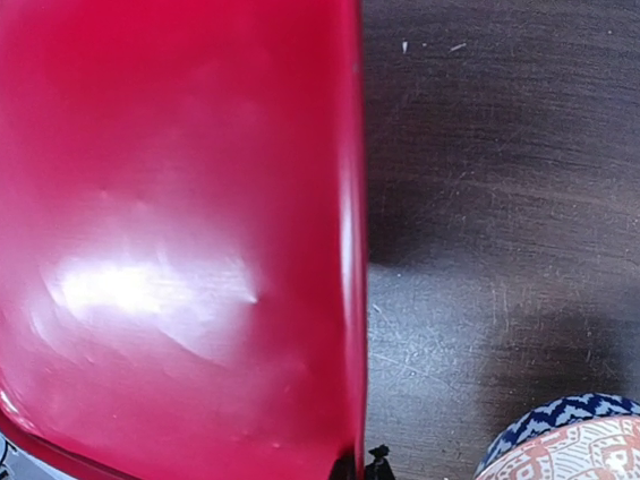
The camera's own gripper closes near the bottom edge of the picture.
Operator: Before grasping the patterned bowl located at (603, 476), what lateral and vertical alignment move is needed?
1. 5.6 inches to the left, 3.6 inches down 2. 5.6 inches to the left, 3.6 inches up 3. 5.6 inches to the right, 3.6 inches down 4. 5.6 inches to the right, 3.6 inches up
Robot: 3.
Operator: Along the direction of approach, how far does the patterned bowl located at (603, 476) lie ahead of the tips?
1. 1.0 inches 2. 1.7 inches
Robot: 2.
